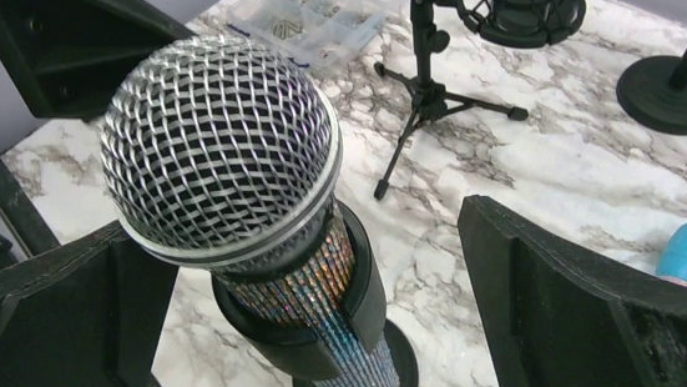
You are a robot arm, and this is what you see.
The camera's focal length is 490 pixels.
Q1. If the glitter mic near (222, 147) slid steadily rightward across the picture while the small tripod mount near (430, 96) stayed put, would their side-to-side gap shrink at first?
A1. yes

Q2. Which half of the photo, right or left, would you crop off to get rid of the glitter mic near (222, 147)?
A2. left

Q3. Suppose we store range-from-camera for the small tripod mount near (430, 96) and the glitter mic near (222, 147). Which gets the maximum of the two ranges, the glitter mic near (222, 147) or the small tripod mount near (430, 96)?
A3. the small tripod mount

